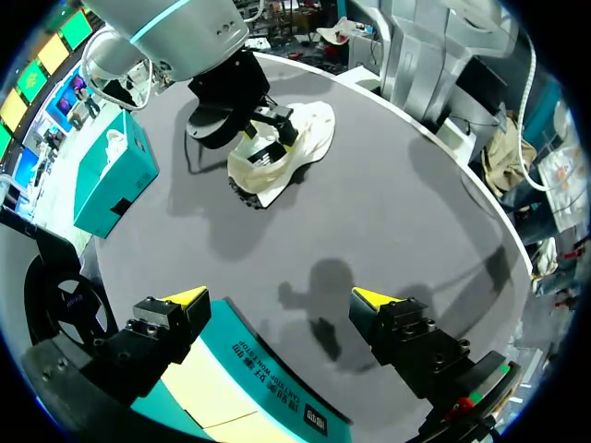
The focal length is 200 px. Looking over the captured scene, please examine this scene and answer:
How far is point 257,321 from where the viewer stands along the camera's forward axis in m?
0.31

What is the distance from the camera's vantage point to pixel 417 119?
0.64m

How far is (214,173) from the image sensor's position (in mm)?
424

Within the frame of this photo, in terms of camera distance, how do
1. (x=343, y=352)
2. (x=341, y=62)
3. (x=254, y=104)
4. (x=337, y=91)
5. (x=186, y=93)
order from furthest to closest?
(x=341, y=62) > (x=186, y=93) > (x=337, y=91) > (x=343, y=352) > (x=254, y=104)

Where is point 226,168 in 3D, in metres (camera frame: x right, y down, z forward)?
(-0.144, -0.121, 0.425)

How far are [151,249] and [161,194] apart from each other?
0.486ft

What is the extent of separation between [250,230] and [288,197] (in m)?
0.10

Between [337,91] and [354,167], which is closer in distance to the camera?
[354,167]

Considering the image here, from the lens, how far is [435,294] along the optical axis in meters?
0.27

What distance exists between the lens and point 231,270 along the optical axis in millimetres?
344

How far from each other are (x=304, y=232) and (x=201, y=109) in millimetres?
259

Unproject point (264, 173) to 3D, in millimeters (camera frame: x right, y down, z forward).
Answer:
(-42, -80, 325)

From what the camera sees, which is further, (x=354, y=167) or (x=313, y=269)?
(x=354, y=167)

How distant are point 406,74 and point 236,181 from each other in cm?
73.2

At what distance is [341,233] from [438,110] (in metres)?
0.77

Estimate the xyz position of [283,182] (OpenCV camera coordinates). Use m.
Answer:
(-0.011, -0.073, 0.365)

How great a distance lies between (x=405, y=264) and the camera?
30.5 centimetres

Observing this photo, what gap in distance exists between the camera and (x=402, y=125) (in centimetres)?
41.5

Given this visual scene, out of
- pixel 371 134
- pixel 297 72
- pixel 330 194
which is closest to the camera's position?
pixel 330 194

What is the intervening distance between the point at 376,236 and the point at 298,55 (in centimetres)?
227.2

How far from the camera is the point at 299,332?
0.959 ft

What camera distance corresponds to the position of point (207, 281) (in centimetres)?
34.2

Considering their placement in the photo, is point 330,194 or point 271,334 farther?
point 330,194
